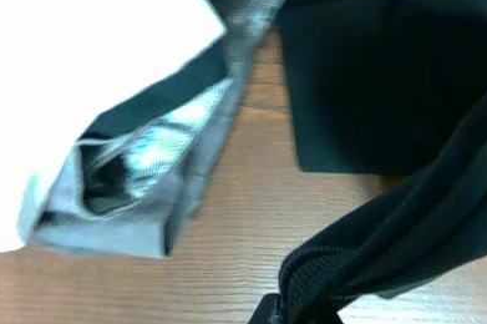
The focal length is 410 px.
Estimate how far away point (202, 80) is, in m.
0.21
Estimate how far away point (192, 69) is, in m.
0.20
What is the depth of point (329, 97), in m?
0.27
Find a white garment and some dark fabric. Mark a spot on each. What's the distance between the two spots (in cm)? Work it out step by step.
White garment: at (41, 29), depth ≈ 16.2 cm
Dark fabric: at (202, 72), depth ≈ 20.5 cm
Difference across the image ≈ 5.6 cm
Depth difference = 20.5 - 16.2 = 4.3 cm
Straight-line distance = sqrt(difference across the image^2 + depth difference^2) = sqrt(5.6^2 + 4.3^2) = 7.1 cm
